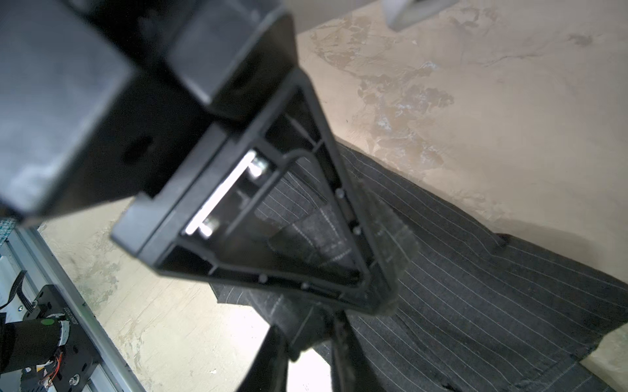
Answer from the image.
How far does the spot at 537,262 sit from the spot at 570,371?
a. 1.6 inches b. 3.3 inches c. 6.9 inches
b
Which is nearer in depth, the spot at 164,339 or the spot at 492,235?
a. the spot at 492,235 b. the spot at 164,339
a
If you measured straight from the spot at 94,378 to the spot at 164,339 with a ruler, what would you get?
a. 8.0 inches b. 5.3 inches
b
how far the spot at 530,319 from the spot at 492,235
a. 2.7 inches b. 10.7 inches c. 5.3 inches d. 21.3 inches
a
What distance separates the spot at 452,336 from the camera?
a. 7.8 inches b. 19.1 inches c. 12.2 inches
a
